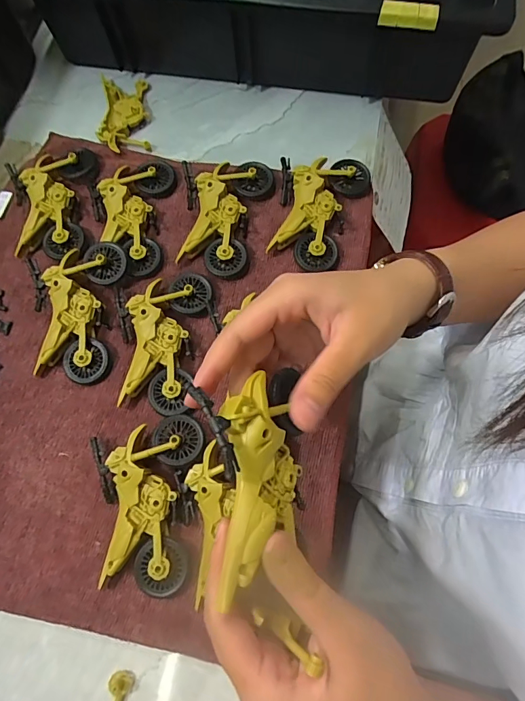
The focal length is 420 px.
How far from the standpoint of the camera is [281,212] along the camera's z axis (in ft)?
1.247

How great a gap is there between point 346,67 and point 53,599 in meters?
0.500

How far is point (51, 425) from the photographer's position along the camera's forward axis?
1.061 ft

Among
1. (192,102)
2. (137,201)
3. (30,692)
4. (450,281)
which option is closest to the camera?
(450,281)

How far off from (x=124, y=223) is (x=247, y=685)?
0.335 meters

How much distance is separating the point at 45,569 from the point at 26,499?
0.051 meters

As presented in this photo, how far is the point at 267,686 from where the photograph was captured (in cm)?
17.5

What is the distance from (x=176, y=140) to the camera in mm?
418

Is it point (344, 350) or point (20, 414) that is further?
point (20, 414)

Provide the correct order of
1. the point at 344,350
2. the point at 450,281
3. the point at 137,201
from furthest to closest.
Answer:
the point at 137,201
the point at 450,281
the point at 344,350

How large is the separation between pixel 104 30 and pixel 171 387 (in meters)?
0.349

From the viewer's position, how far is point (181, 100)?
435 millimetres

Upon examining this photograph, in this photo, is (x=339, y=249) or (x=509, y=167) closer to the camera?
(x=339, y=249)

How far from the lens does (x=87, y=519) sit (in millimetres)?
298

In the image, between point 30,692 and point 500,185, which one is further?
point 500,185

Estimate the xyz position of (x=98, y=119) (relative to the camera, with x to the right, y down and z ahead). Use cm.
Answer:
(-16.4, -23.2, 41.9)

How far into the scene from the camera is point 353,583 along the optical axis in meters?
0.384

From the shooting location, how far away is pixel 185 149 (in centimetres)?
41.5

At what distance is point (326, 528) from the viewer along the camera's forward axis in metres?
0.291

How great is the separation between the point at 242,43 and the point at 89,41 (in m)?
0.155

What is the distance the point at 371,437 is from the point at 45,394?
28.5 centimetres

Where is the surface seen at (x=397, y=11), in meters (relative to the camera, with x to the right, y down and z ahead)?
(0.108, -0.271, 0.335)

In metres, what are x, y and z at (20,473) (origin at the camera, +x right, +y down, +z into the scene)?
(-0.182, 0.092, 0.313)
